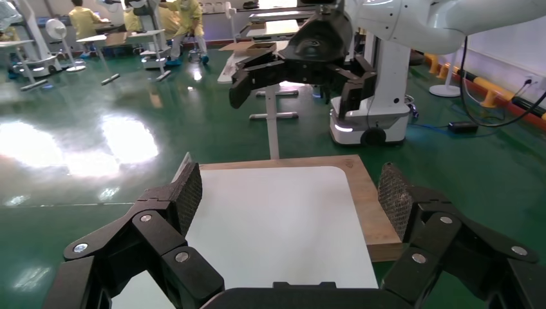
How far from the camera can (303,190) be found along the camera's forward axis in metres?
0.856

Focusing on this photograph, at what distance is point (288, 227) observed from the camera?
736 millimetres

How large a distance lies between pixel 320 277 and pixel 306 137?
2091 millimetres

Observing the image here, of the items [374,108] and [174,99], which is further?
[174,99]

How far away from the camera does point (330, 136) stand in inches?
104.34

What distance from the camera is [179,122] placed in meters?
3.125

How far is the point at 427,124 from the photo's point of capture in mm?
2632

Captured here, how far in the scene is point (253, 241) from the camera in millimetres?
696

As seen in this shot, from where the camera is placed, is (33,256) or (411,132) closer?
(33,256)

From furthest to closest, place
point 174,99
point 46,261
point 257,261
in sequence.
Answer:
point 174,99
point 46,261
point 257,261

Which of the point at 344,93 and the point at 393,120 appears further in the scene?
the point at 393,120

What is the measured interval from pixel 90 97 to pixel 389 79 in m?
3.773

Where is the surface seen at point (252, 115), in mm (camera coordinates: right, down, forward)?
(-241, -473, 3142)

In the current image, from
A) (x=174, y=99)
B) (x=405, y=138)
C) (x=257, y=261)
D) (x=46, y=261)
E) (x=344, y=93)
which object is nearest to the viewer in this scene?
(x=344, y=93)

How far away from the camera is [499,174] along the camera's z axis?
6.619 feet

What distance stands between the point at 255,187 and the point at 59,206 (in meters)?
1.915

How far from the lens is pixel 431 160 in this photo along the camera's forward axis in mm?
2148

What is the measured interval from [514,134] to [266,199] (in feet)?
9.204

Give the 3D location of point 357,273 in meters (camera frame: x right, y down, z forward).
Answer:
(0.186, 0.257, 0.617)

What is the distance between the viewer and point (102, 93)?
12.879 ft

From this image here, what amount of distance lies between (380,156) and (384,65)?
26.73 inches

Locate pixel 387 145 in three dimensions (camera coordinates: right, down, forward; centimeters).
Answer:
(94.8, -10.5, 231.9)

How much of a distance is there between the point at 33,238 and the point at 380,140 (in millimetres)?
2539
